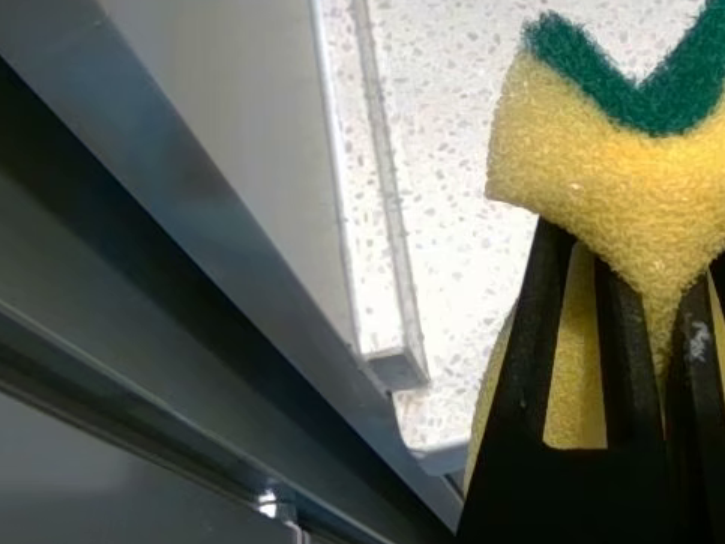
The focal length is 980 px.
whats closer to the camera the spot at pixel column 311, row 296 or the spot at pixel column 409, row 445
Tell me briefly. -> It looks like the spot at pixel column 311, row 296 is nearer.
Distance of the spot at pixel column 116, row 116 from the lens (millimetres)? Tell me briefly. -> I'd say 175mm.
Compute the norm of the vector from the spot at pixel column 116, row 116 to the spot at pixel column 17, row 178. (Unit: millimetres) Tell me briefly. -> The distance is about 34mm.
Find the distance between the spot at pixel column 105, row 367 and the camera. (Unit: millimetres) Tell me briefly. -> It's 230mm away.
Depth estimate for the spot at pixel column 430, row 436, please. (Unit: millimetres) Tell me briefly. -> It's about 344mm away.
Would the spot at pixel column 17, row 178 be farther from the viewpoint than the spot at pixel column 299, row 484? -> No.
